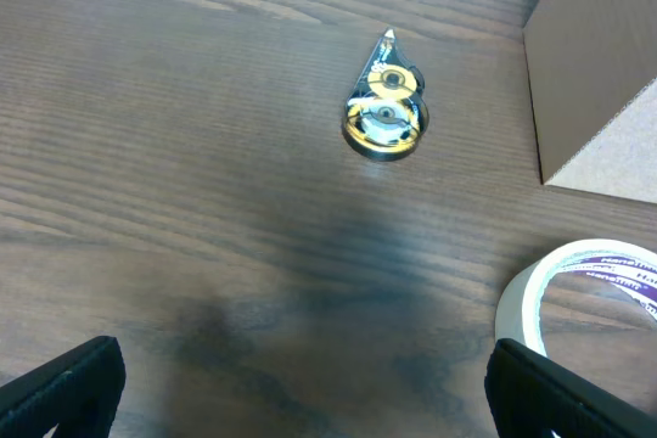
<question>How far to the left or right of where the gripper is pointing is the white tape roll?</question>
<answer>Right 13.9 cm</answer>
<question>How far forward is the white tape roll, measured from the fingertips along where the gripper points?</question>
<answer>7.9 cm</answer>
